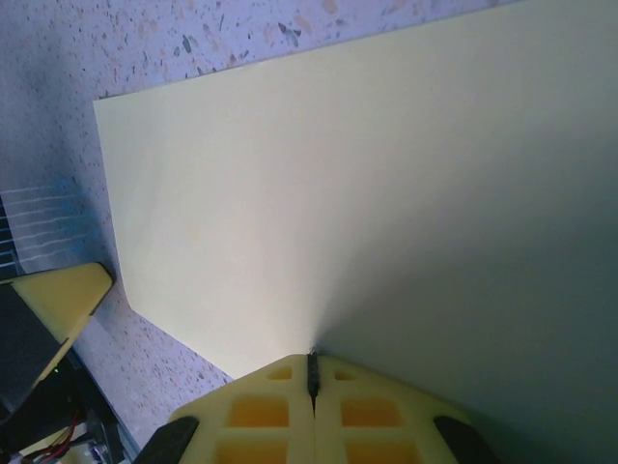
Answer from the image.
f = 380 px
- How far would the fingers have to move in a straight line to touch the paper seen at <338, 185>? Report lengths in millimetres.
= 48
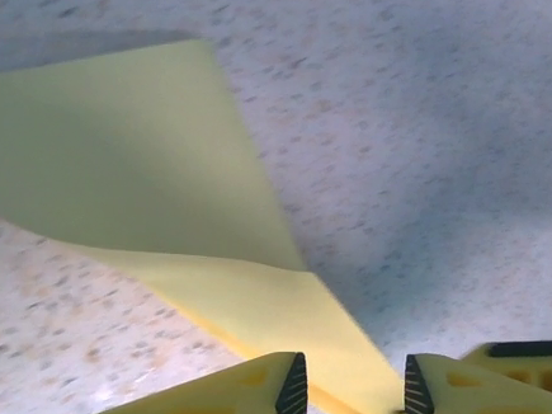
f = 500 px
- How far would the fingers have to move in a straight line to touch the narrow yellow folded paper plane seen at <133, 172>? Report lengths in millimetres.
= 97
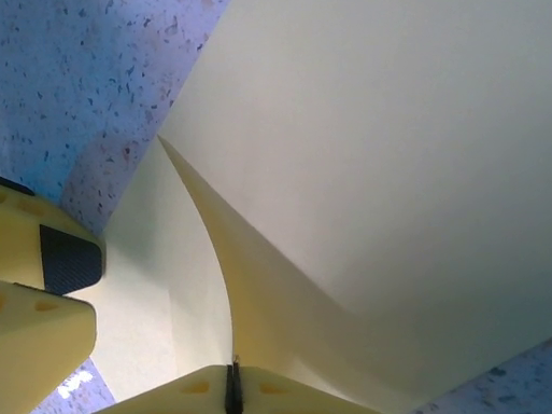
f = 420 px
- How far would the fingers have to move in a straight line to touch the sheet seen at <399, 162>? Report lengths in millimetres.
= 59
